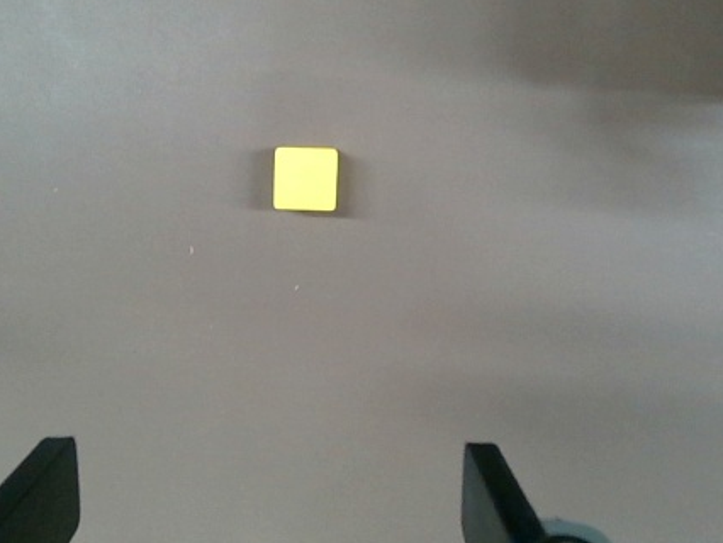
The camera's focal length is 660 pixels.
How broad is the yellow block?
2.0 inches.
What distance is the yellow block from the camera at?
20.5 inches.
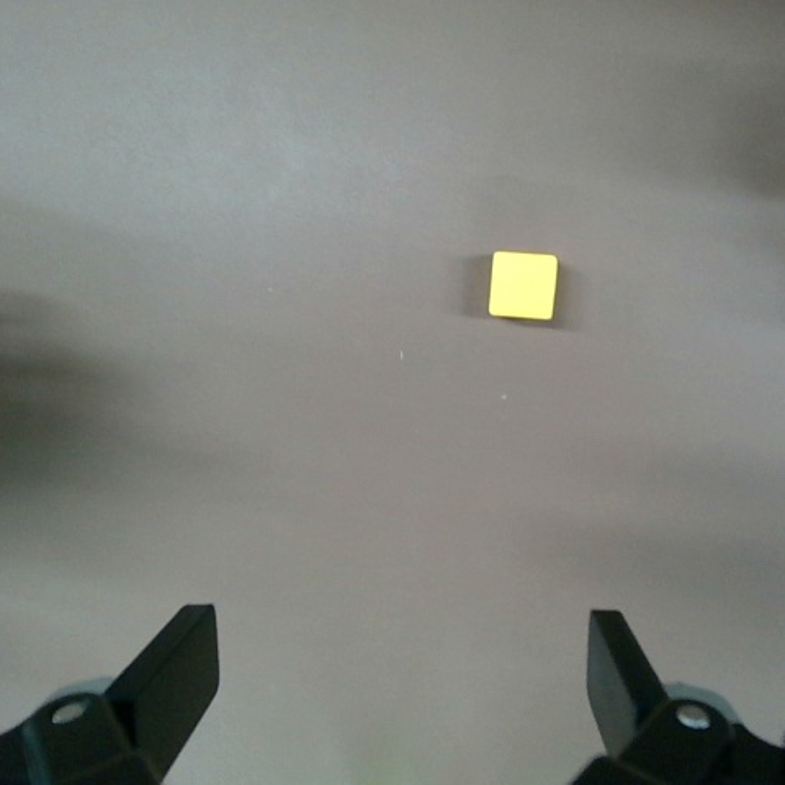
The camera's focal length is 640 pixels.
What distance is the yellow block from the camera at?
19.4 inches.
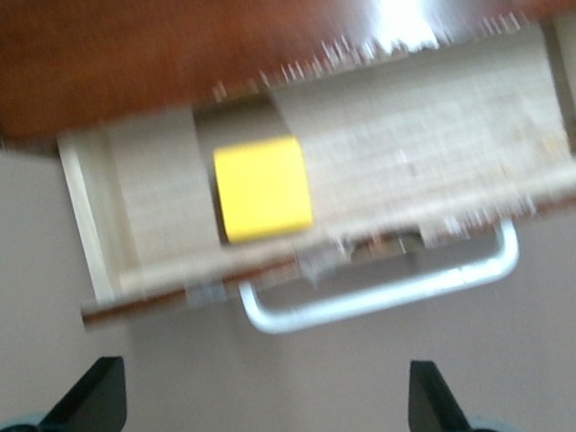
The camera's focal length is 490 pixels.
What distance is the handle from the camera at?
16.3 inches.
